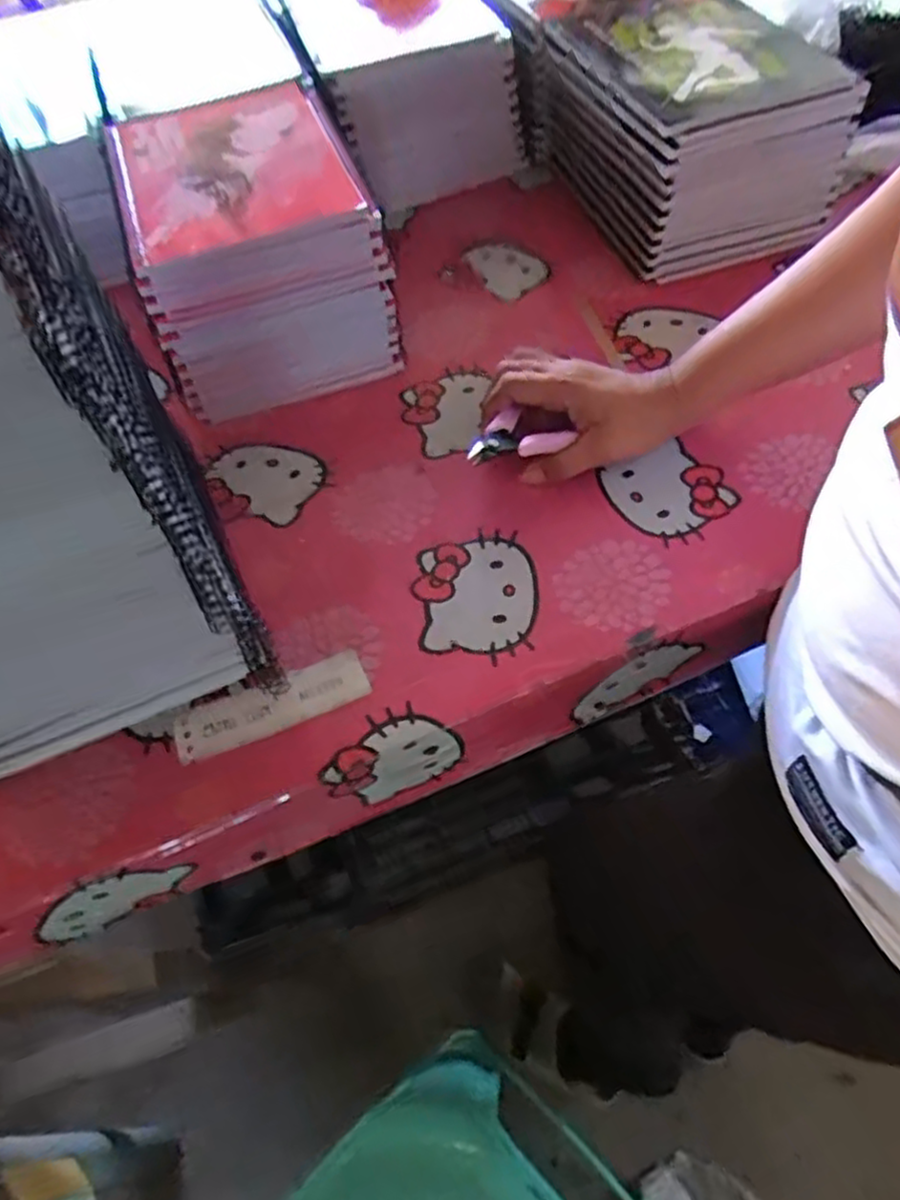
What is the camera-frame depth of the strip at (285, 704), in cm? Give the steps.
Edges: (175, 744), (365, 672)
Actual size parallel to the image plane ≈ 11.3 cm
Size in the image = √((365 - 175)² + (744 - 672)²) = 203 px
Focal length ≈ 730 px
Distance = focal length × actual size / size in the image = 730 × 11.3 / 203 = 40.6 cm
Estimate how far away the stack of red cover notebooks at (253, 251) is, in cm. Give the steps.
Edges: (220, 99), (296, 402)
Actual size parallel to the image plane ≈ 23.3 cm
Size in the image = √((296 - 220)² + (402 - 99)²) = 312 px
Distance = focal length × actual size / size in the image = 730 × 23.3 / 312 = 54.5 cm
